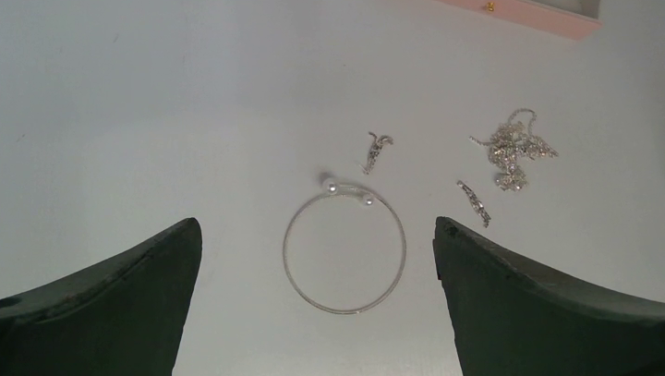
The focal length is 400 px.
camera-to-spot at x=635, y=30 distance ... 431 mm
camera-to-spot at x=651, y=67 distance ... 429 mm
camera-to-spot at x=592, y=255 distance ... 393 mm
camera-to-spot at x=198, y=32 distance ... 357 mm
camera-to-spot at x=212, y=181 distance ... 345 mm
